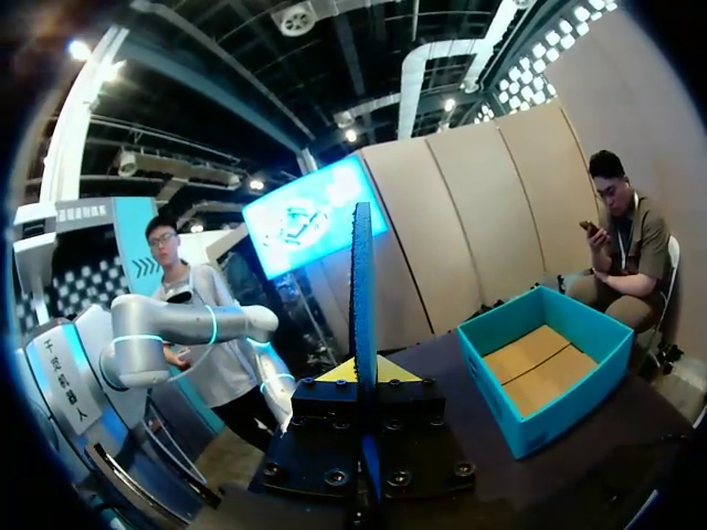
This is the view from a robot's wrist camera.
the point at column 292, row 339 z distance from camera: 2225 millimeters
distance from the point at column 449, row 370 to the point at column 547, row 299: 361 millimeters
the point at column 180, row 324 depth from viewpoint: 393 millimeters
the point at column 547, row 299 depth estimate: 522 millimeters
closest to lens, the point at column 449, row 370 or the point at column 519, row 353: The point at column 519, row 353
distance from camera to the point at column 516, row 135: 1659 millimeters
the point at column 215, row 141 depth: 3529 millimeters
